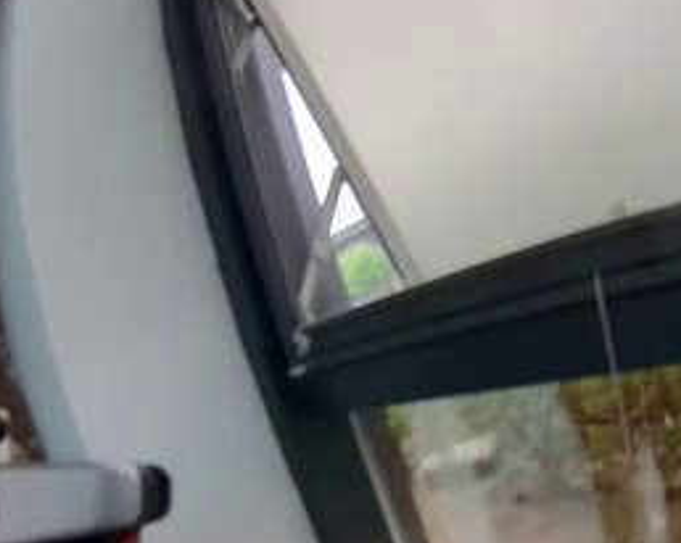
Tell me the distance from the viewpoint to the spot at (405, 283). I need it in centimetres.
~76.2 cm

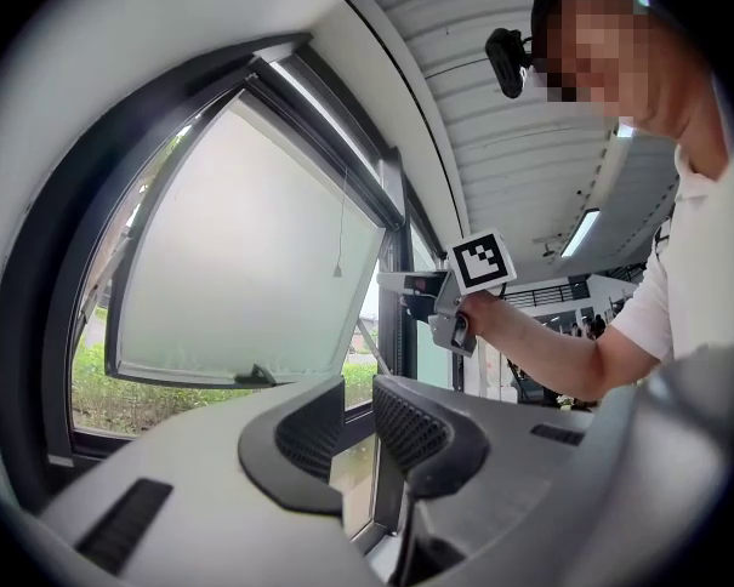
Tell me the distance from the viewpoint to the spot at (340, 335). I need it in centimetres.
~82.0 cm

